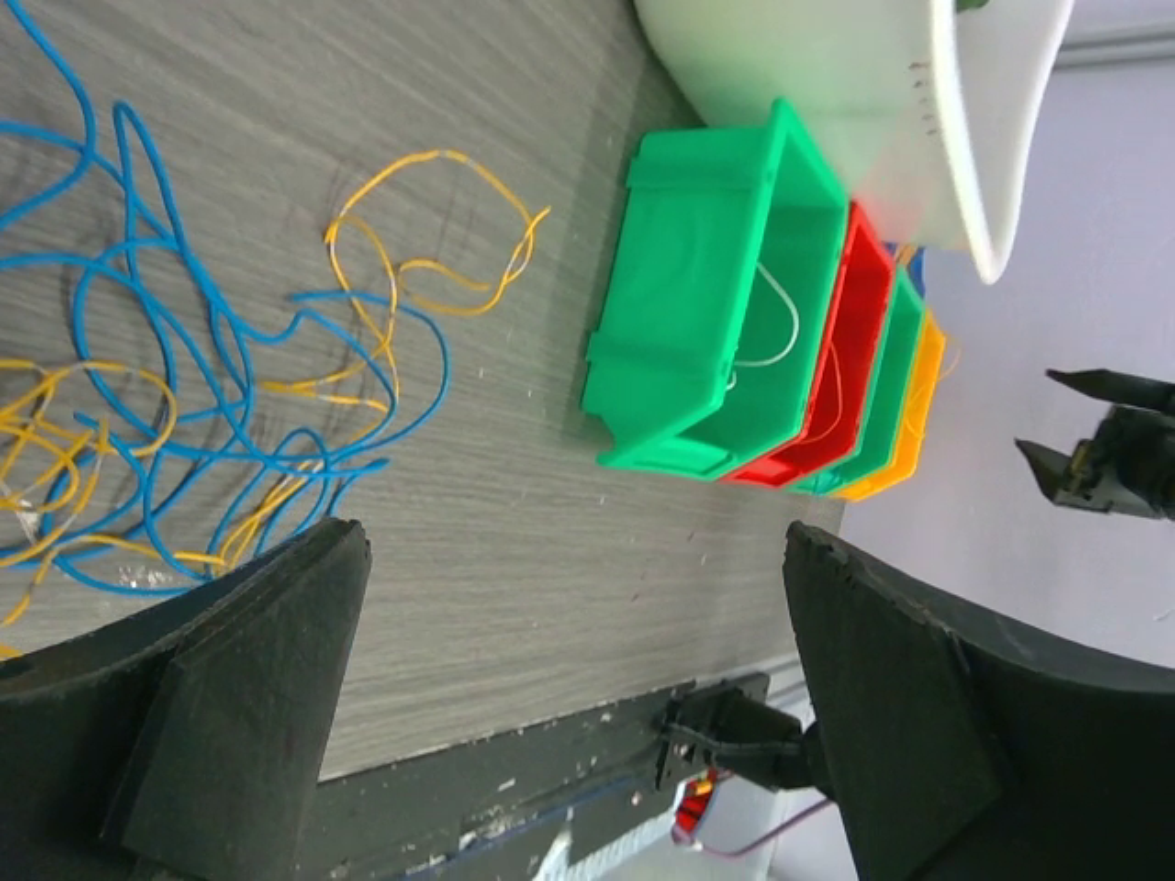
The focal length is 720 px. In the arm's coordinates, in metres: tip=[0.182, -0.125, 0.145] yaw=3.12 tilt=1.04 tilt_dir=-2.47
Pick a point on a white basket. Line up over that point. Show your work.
White basket: at (915, 92)
Where the gripper would land: (236, 428)
Gap right in the image ≈ 0.216 m
Gap up in the image ≈ 0.114 m
Image right, in the arm's axes = (cos(yaw), sin(yaw)) = (cos(3.12), sin(3.12)) = (-1.000, 0.022)
Image up, in the arm's axes = (-sin(yaw), cos(yaw)) = (-0.022, -1.000)
Move = gap right × image right + gap up × image up = 0.216 × (-1.000, 0.022) + 0.114 × (-0.022, -1.000) = (-0.219, -0.109) m
Target = tip + move = (0.182, -0.125) + (-0.219, -0.109) = (-0.037, -0.234) m
Distance to move = √((-0.219)² + (-0.109)²) = 0.245 m
Lined up before the move (within 0.02 m)? 0.245 ≥ 0.02, so no
